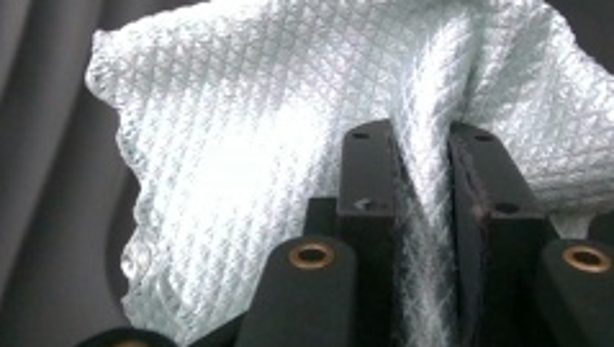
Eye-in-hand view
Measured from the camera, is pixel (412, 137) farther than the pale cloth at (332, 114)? No
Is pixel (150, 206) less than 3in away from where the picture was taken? No
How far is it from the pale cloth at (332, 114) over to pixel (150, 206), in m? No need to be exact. The distance is about 0.05m.
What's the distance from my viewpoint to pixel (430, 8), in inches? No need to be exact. Pixel (430, 8) sits about 5in away.
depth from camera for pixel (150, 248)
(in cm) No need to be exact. 13cm or so.
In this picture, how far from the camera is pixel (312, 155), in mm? It's about 130mm away.
